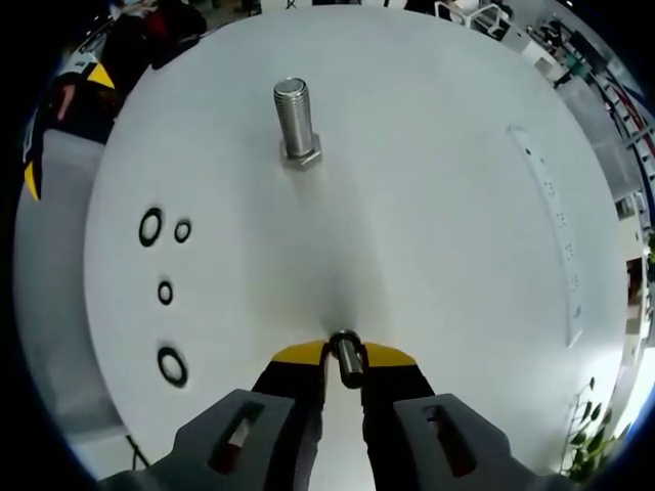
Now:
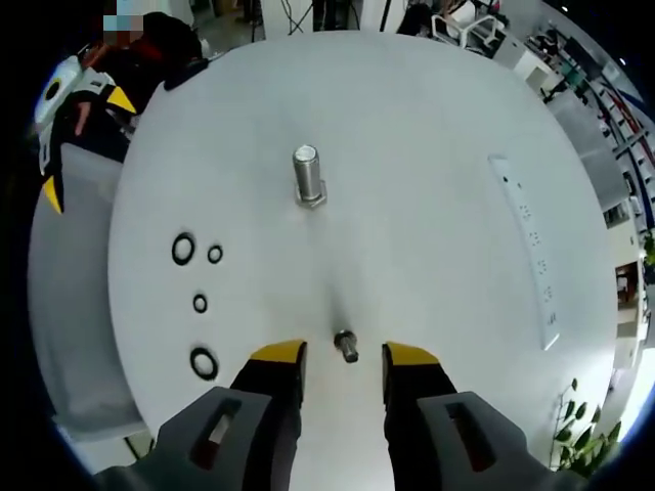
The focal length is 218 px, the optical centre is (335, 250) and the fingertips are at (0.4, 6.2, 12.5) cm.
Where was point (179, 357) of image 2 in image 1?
[148, 358]
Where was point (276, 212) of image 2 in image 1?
[260, 176]
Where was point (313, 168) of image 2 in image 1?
[302, 110]
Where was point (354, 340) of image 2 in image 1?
[356, 341]
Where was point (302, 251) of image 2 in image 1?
[288, 222]
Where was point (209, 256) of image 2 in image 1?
[176, 233]
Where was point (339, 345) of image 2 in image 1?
[337, 348]
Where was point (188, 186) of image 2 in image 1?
[164, 157]
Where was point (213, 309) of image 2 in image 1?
[179, 299]
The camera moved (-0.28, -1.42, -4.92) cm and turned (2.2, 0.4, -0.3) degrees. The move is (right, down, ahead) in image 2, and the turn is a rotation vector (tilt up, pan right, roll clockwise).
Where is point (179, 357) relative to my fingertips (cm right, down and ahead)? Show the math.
Same point in image 1: (148, 358)
Lens distortion: too large to triangulate
Depth ~ 16.1 cm
Right of the camera ~ -16.0 cm
Down from the camera ~ 11.1 cm
From the fingertips = (right, down, depth) - fingertips = (-16.0, 11.1, 16.1) - (0.4, 6.2, 12.5) = (-16.4, 4.9, 3.6) cm
Between the fingers? no
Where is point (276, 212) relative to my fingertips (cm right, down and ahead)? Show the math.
Same point in image 1: (260, 176)
Lens distortion: too large to triangulate
Depth ~ 20.0 cm
Right of the camera ~ -5.6 cm
Down from the camera ~ -3.6 cm
From the fingertips = (right, down, depth) - fingertips = (-5.6, -3.6, 20.0) - (0.4, 6.2, 12.5) = (-6.0, -9.8, 7.5) cm
Between the fingers? no
